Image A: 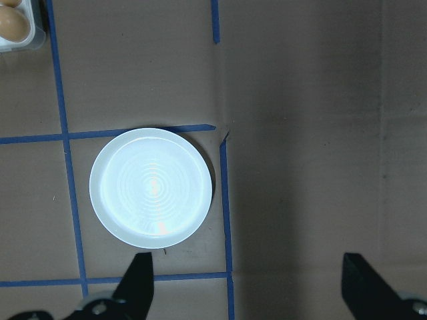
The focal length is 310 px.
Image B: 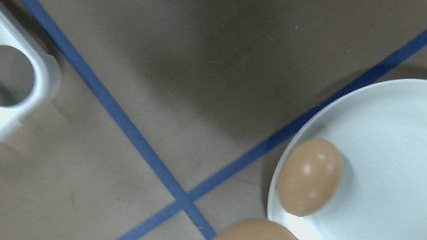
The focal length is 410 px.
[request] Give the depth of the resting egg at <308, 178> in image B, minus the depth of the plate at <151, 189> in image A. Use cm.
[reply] -19 centimeters
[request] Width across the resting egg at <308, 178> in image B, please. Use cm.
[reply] approx. 4 centimeters
